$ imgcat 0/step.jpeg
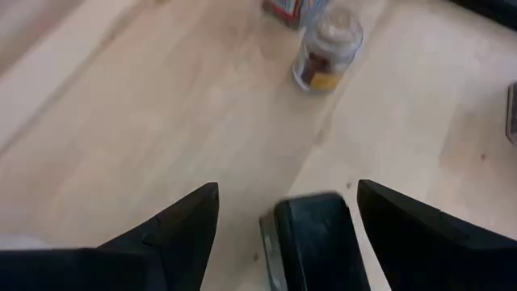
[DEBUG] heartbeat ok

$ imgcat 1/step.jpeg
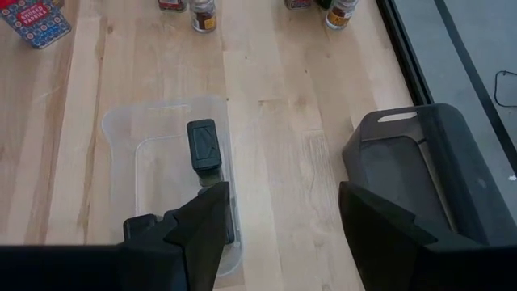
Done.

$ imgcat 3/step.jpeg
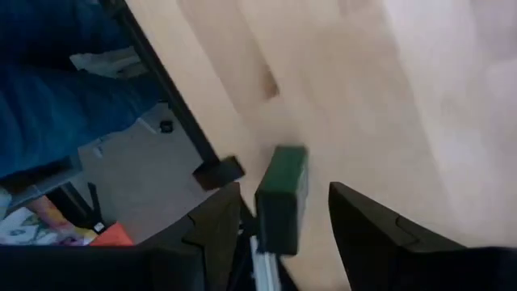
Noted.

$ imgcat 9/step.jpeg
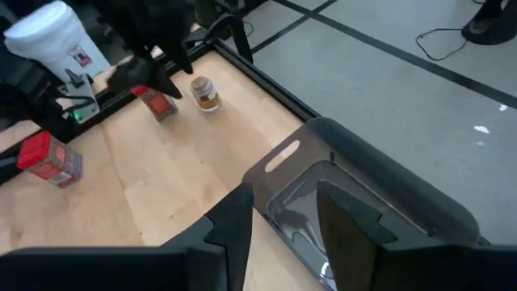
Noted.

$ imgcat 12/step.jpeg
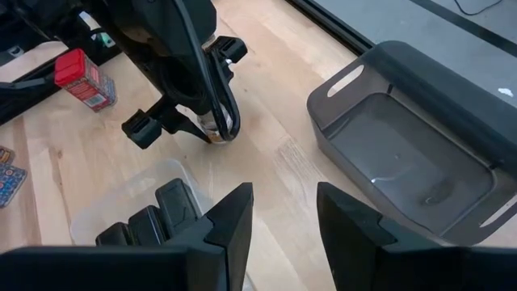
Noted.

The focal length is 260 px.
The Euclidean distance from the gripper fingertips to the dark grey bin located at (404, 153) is 0.26 meters.
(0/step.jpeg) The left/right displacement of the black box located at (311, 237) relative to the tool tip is 0.01 meters to the right.
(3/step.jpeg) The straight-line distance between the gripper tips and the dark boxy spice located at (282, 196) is 0.07 meters.
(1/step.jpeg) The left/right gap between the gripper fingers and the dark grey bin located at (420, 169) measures 0.23 meters to the right.
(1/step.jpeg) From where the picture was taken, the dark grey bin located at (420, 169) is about 0.38 meters away.
